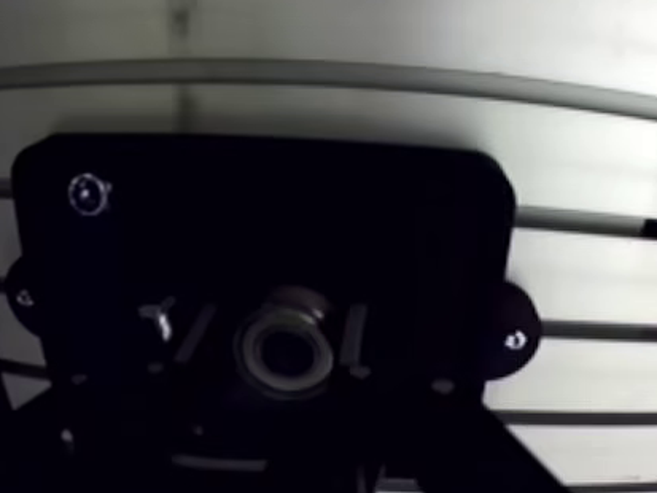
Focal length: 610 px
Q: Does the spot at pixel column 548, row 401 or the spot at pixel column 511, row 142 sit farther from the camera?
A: the spot at pixel column 548, row 401
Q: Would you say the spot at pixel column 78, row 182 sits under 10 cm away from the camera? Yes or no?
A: no
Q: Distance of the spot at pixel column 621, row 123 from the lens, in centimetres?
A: about 21.1 cm
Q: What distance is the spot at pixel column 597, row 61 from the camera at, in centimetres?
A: about 20.2 cm
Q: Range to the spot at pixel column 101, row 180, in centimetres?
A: about 22.7 cm
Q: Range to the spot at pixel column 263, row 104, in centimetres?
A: about 22.5 cm
